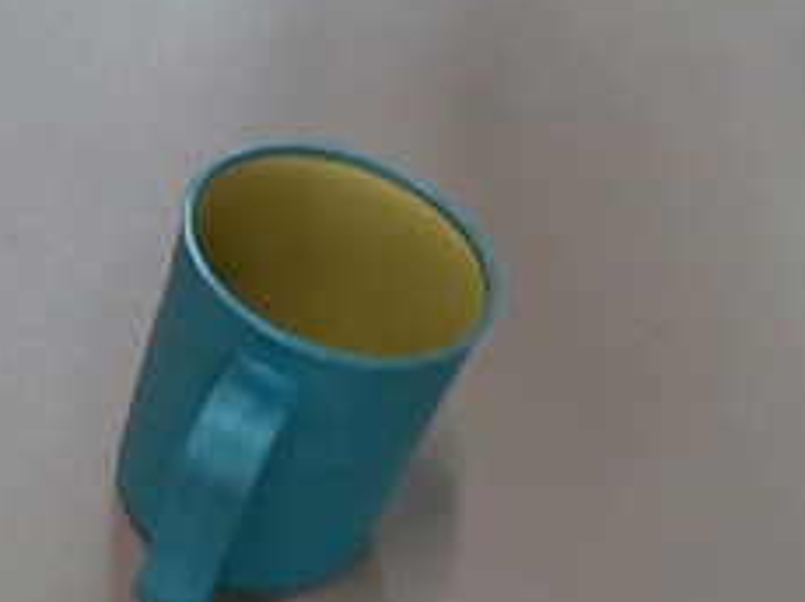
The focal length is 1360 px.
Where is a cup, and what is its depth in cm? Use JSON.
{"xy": [330, 299], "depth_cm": 38.3}
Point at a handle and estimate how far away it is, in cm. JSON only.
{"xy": [243, 414], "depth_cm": 30.3}
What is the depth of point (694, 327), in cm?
53.1
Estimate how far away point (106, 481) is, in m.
0.384
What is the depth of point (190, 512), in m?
0.311
